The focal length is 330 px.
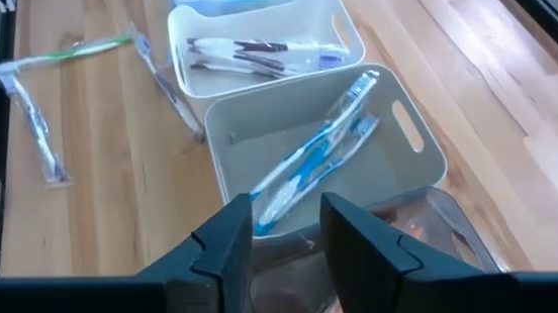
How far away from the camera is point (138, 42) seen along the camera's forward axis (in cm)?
44.2

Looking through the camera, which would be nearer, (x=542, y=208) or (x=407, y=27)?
(x=542, y=208)

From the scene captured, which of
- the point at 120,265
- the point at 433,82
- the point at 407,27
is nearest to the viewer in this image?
the point at 120,265

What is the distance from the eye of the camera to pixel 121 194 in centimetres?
35.0

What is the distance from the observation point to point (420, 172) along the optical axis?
320 mm

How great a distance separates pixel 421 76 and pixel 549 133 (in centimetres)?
15.9

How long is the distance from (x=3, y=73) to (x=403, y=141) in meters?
0.496

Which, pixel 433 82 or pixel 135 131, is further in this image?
pixel 433 82

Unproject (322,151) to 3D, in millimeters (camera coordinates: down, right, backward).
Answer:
(-5, 43, -332)

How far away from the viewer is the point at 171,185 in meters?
0.357

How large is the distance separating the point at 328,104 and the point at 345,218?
292mm

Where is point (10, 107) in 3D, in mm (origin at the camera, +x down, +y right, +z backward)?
(-61, -336, -392)

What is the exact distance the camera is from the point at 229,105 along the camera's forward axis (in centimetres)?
32.0

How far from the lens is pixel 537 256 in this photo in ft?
1.105

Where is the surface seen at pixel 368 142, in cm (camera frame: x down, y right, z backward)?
(-1.6, 10.0, -37.6)

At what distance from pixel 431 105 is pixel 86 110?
0.427m

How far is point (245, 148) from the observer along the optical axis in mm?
373

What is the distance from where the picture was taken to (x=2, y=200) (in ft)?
1.102

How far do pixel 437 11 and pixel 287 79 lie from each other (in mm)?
311

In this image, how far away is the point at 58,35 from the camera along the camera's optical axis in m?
0.448

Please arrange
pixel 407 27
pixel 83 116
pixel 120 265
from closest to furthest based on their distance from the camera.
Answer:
pixel 120 265 < pixel 83 116 < pixel 407 27

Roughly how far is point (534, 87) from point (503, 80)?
0.037 metres
